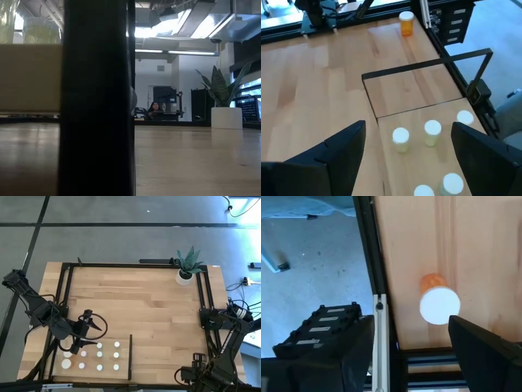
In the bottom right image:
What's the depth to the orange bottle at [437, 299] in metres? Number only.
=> 0.194
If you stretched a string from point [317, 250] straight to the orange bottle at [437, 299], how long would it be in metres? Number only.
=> 1.086
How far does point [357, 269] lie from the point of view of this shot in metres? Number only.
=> 1.119
